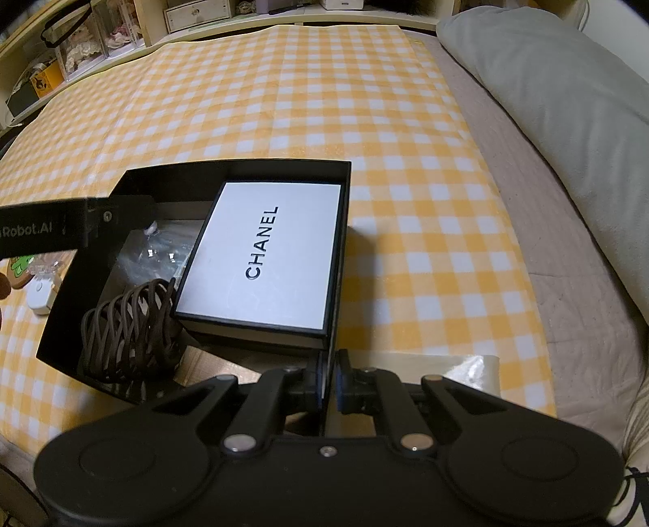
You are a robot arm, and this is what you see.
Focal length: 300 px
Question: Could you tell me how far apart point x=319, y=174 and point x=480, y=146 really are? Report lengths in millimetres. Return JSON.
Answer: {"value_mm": 234}

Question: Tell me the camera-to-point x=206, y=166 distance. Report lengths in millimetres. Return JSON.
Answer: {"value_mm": 205}

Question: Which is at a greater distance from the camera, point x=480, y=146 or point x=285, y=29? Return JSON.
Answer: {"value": "point x=285, y=29"}

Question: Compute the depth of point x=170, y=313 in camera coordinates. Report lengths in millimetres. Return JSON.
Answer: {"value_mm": 160}

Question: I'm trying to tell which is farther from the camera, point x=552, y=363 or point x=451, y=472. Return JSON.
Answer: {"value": "point x=552, y=363"}

